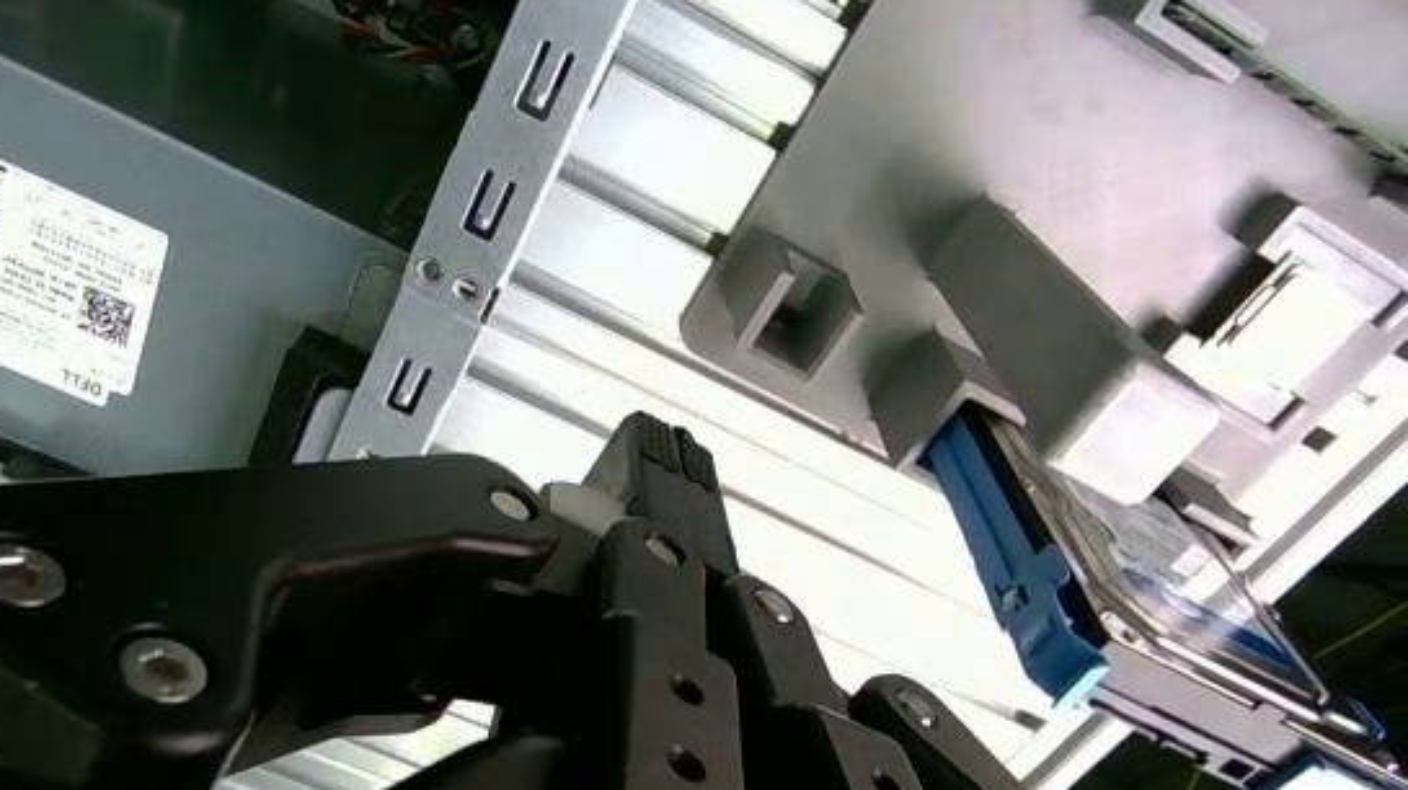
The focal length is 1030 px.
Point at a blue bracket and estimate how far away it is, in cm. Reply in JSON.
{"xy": [1021, 574], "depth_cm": 26.6}
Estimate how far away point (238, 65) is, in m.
0.295
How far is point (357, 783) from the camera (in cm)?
50.0
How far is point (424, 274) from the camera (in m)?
0.180
